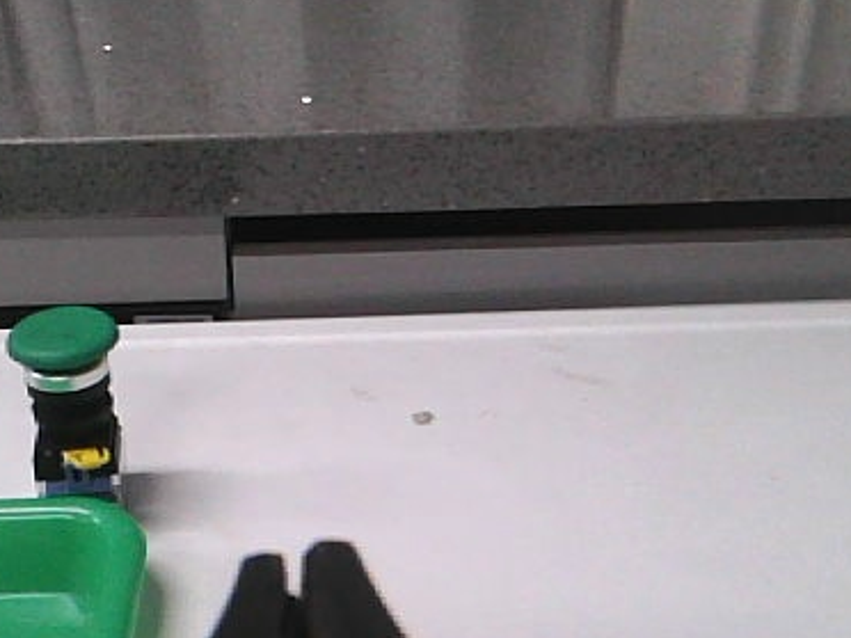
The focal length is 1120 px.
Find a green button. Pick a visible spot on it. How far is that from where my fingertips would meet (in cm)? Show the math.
Where the fingertips would meet: at (316, 634), depth ≈ 11.7 cm
Green button: at (62, 339), depth ≈ 38.9 cm
Ahead = object depth - fingertip depth = 38.9 - 11.7 = 27.2 cm
Right of the fingertips ≈ -8.1 cm
Down from the fingertips ≈ -2.7 cm
Straight-line distance = √(ahead² + right² + down²) = √(27.2² + (-8.1)² + (-2.7)²) = 28.5 cm
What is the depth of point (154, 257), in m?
0.552
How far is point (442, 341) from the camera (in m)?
0.534
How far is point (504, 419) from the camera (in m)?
0.475
